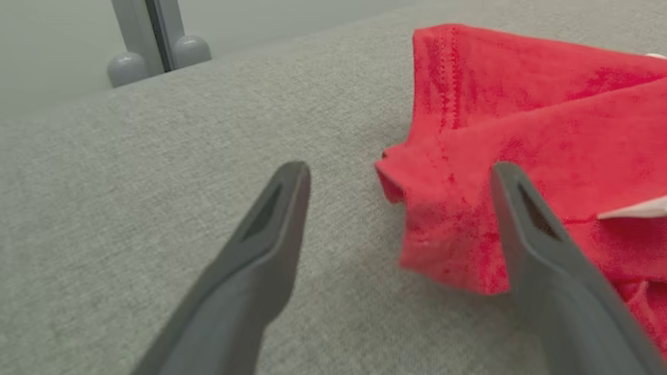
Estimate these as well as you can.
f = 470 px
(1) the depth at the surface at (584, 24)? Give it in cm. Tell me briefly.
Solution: In camera coordinates, the surface at (584, 24) has a depth of 31.5 centimeters.
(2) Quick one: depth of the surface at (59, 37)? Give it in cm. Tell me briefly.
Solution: Seen from the camera, the surface at (59, 37) lies at a depth of 48.0 centimeters.
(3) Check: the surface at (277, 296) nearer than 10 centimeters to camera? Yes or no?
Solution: Yes.
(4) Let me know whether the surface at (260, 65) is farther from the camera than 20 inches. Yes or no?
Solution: No.
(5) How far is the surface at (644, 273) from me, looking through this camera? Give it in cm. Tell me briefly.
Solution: The surface at (644, 273) has a depth from the camera of 11.4 centimeters.
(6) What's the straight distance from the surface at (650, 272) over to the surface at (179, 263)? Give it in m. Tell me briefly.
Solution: The surface at (650, 272) and the surface at (179, 263) sit about 0.144 meters from each other.
